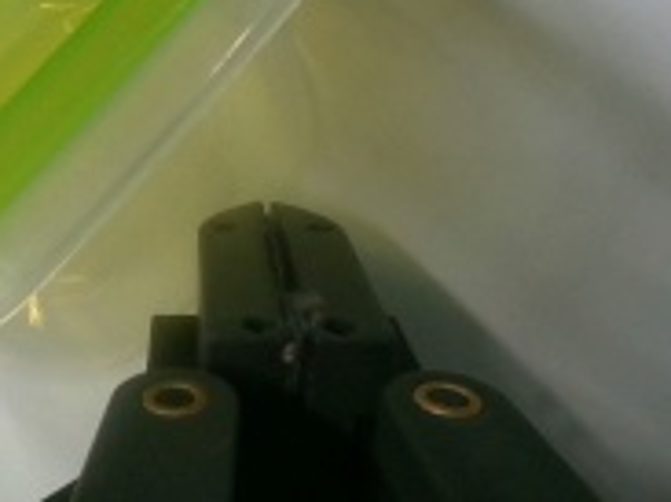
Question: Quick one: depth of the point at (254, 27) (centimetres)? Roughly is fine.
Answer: 12

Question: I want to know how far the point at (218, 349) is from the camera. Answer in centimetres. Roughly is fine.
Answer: 8

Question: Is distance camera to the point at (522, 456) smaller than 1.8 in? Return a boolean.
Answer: false

